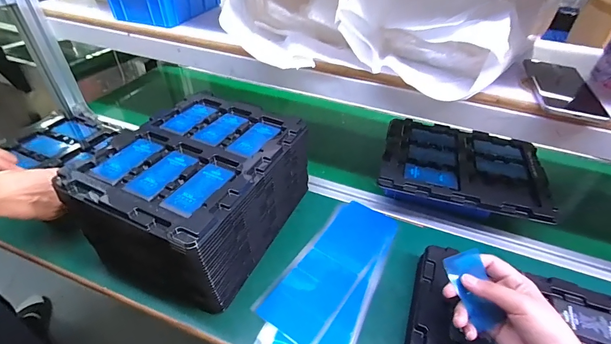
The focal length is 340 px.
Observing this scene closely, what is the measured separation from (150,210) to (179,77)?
82.8 centimetres

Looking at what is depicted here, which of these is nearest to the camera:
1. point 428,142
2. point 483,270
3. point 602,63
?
point 483,270

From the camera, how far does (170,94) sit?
46.05 inches

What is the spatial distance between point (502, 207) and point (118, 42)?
2.443ft

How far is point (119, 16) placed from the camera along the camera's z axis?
63.3cm

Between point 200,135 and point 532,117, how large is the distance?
464mm

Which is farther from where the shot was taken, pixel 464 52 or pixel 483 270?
pixel 464 52

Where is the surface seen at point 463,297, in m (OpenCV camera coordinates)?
(0.176, 0.139, 0.365)

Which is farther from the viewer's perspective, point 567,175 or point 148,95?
point 148,95

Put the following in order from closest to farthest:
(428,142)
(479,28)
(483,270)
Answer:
(483,270)
(479,28)
(428,142)

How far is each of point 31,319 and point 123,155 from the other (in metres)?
1.089

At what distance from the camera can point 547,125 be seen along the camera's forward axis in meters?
0.441

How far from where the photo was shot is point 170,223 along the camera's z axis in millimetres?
370

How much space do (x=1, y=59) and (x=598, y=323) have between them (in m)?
1.287

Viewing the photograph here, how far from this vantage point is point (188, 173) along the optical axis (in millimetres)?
435

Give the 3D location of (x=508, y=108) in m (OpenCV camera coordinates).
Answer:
(0.278, -0.087, 0.452)

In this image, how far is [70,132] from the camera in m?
0.714

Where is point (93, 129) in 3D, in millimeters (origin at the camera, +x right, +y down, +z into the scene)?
(-443, -89, 723)

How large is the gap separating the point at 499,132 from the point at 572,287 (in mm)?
224

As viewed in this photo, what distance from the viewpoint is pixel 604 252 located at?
55.3cm

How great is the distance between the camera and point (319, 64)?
51.4 cm

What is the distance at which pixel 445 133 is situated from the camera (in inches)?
26.19
